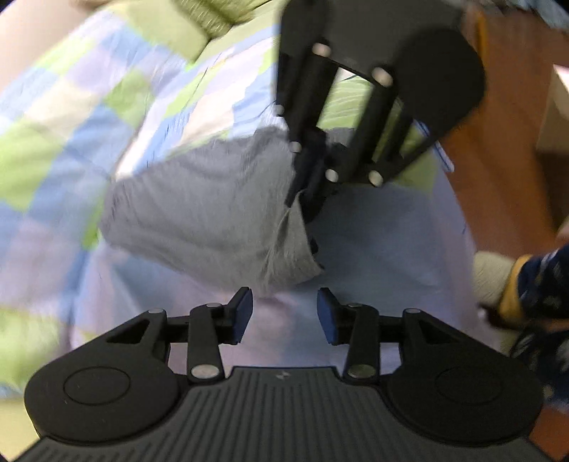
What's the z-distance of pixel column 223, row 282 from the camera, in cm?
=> 24.6 centimetres
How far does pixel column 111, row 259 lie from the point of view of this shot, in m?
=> 0.387 metres
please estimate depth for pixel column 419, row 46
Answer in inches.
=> 3.1 inches
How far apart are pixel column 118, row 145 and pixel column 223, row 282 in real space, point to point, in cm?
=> 63.3 centimetres
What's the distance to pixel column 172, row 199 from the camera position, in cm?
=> 33.8 centimetres
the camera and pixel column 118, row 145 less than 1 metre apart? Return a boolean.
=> true
